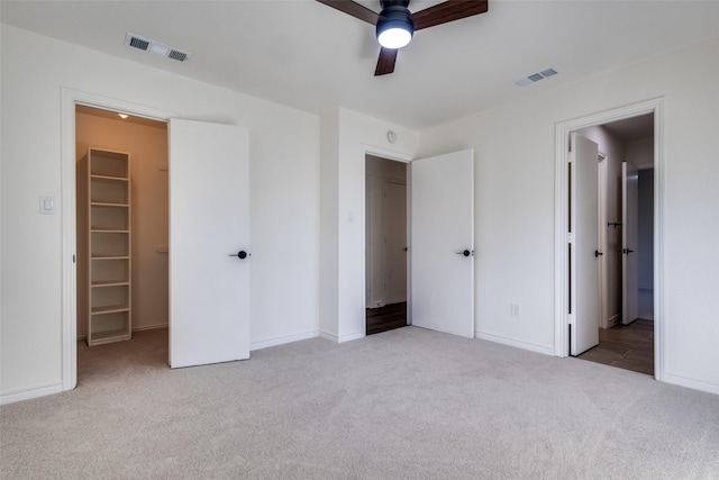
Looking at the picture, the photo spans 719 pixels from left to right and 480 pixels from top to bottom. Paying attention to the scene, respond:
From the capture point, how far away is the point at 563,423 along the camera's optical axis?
2.06m

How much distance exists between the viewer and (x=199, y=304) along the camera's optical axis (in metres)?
3.04

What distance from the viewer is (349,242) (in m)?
3.84

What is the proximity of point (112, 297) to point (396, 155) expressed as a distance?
145 inches

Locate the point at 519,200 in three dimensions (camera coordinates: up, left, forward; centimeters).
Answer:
(40, -161, 358)

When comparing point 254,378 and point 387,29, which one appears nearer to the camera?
point 387,29

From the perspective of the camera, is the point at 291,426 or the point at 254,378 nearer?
the point at 291,426

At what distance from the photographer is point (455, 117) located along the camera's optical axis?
408 centimetres

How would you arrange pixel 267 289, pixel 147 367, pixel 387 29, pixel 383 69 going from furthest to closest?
pixel 267 289 > pixel 147 367 > pixel 383 69 > pixel 387 29

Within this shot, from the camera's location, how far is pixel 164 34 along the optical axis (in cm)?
244

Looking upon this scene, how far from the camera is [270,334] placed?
3.61 metres

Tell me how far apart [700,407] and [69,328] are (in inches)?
168

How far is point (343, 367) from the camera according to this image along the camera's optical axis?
2.99m

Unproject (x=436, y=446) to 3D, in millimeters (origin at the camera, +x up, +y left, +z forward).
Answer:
(-1065, -396, 1830)

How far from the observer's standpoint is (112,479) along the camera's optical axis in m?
1.59

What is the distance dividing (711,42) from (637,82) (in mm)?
443

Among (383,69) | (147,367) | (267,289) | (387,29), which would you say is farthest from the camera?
(267,289)

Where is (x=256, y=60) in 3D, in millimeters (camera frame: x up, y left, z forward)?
(1400, 801, 2768)

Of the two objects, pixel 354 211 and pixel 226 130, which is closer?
pixel 226 130

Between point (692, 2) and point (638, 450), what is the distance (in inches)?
100

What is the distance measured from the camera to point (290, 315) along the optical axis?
3.77 m

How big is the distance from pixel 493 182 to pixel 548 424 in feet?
7.99

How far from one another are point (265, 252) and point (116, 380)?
158 centimetres
